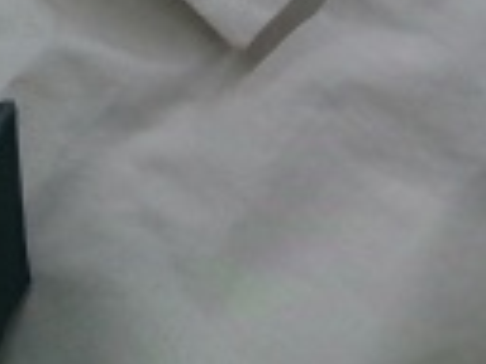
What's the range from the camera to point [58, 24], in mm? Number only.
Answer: 114
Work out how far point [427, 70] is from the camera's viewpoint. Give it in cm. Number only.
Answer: 10.8
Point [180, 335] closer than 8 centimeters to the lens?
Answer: no
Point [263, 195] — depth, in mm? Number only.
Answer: 105
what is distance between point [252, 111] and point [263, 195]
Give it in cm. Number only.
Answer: 1.2
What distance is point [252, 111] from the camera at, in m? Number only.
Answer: 0.109
